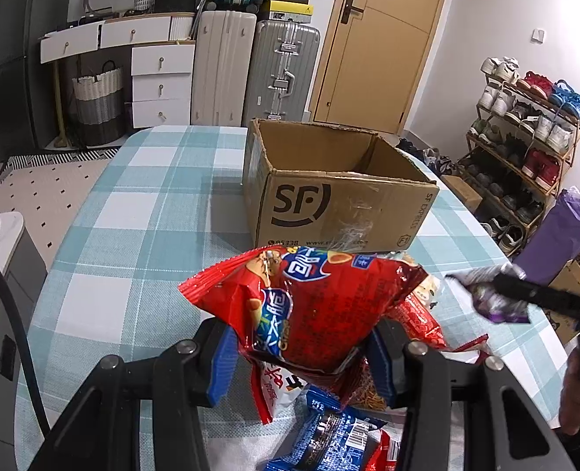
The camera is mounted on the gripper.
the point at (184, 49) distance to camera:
116.3cm
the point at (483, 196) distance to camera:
143.2cm
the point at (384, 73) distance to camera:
197.8cm
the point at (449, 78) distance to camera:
184.5cm
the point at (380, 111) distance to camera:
224.6cm
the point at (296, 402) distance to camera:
20.7cm
